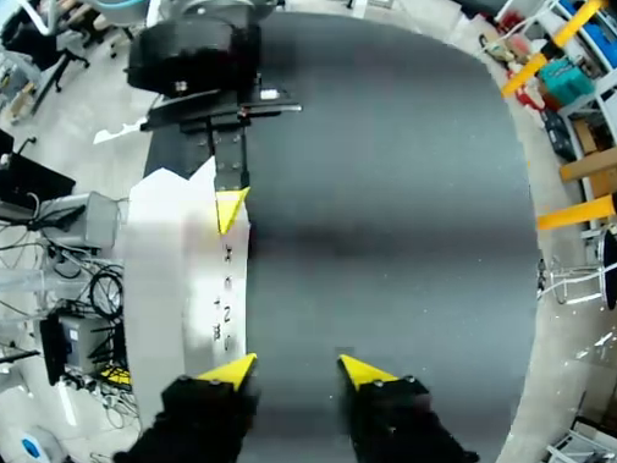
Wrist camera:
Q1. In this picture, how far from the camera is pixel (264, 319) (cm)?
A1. Around 30.6 centimeters.

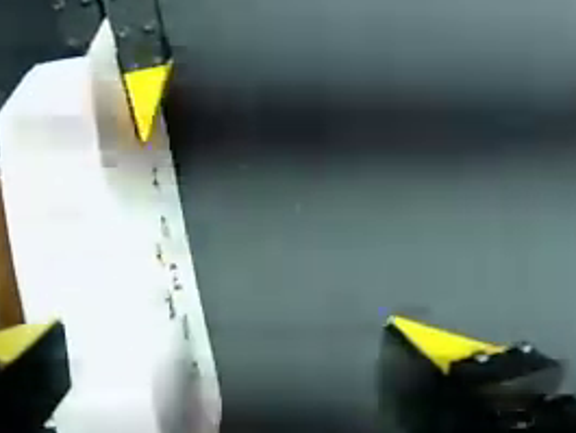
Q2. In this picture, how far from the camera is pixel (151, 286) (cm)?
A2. Around 20.2 centimeters.

